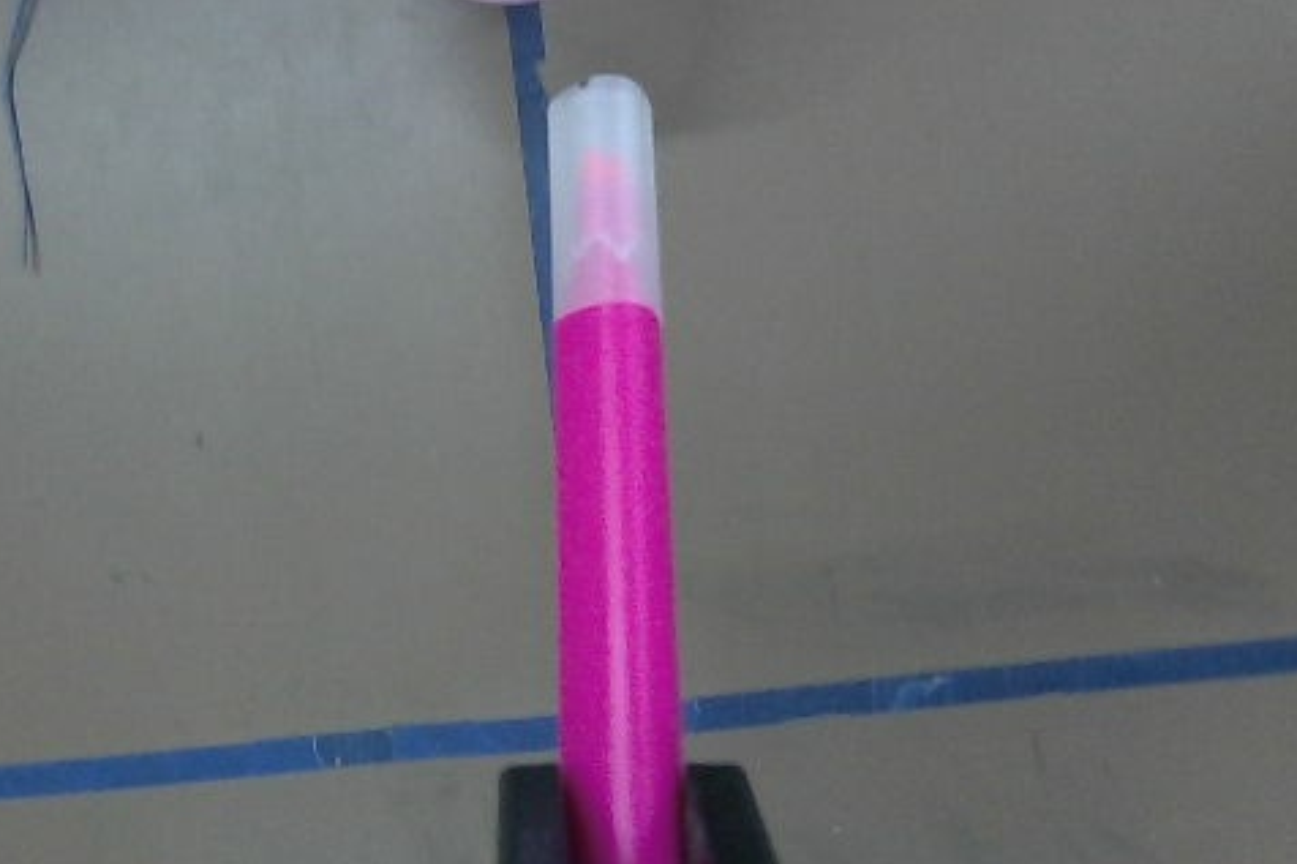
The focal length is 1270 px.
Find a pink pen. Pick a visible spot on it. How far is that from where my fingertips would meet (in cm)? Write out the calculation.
Where the fingertips would meet: pixel (621, 843), depth: about 16.0 cm
Pink pen: pixel (611, 421), depth: about 16.3 cm
Ahead = object depth - fingertip depth = 16.3 - 16.0 = 0.3 cm
Right of the fingertips: about -0.1 cm
Down from the fingertips: about -5.3 cm
Straight-line distance = sqrt(ahead^2 + right^2 + down^2) = sqrt(0.3^2 + (-0.1)^2 + (-5.3)^2) = 5.3 cm
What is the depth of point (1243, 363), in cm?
35.5
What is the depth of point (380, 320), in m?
0.372
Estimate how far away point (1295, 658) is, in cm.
35.2
